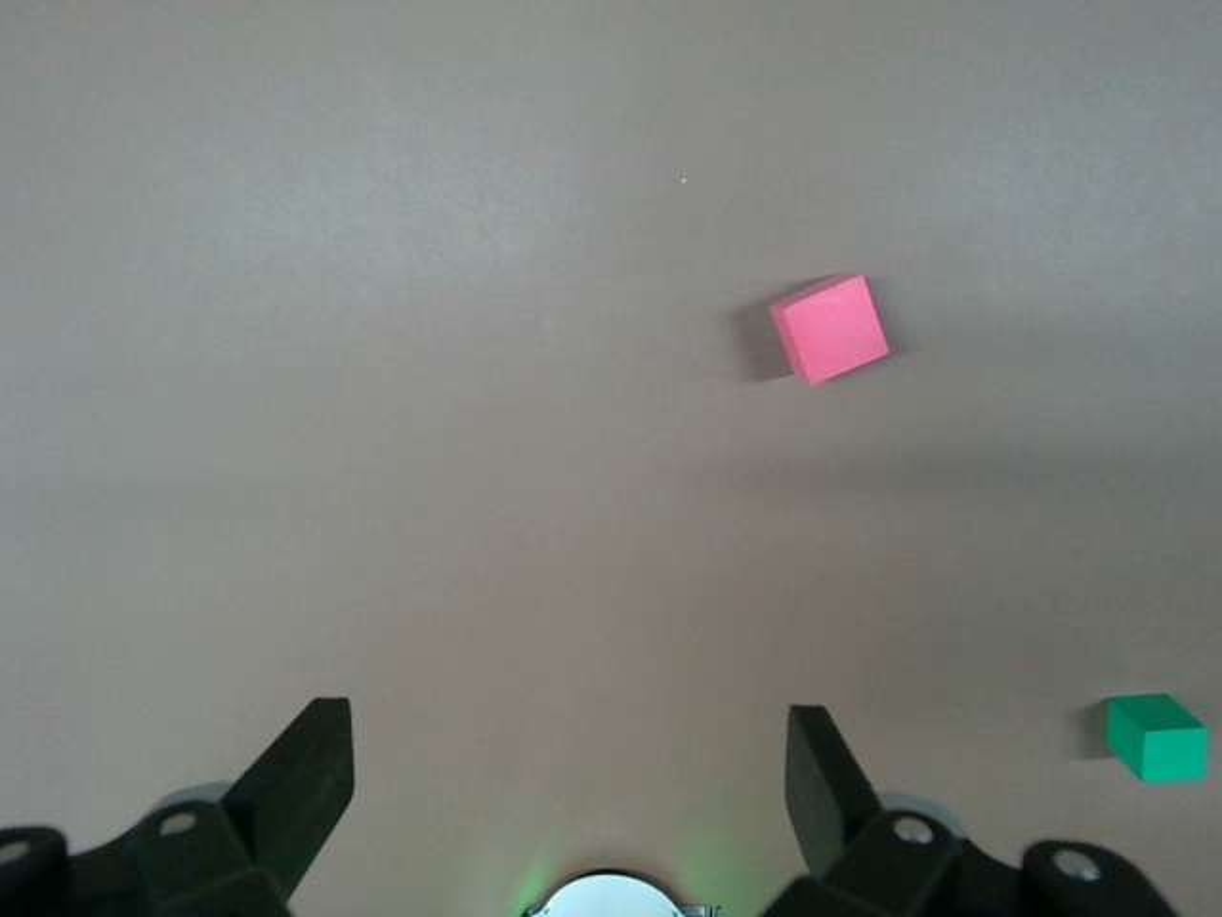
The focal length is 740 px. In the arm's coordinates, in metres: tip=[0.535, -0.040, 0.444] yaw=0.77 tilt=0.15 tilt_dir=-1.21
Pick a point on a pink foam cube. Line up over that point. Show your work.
Pink foam cube: pixel (829, 325)
Where the gripper would land: (635, 420)
Error right in the picture ≈ 0.140 m
Error up in the picture ≈ 0.076 m
Picture right, in the arm's axes = (cos(yaw), sin(yaw)) = (cos(0.77), sin(0.77)) = (0.718, 0.696)
Picture up, in the arm's axes = (-sin(yaw), cos(yaw)) = (-0.696, 0.718)
Move = error right · picture right + error up · picture up = 0.140 · (0.718, 0.696) + 0.076 · (-0.696, 0.718) = (0.048, 0.152) m
Goal = tip + move = (0.535, -0.040) + (0.048, 0.152) = (0.583, 0.112) m
Length of the move = √(0.048² + 0.152²) = 0.159 m
Lined up before the move (within 0.02 m)? 0.159 ≥ 0.02, so no
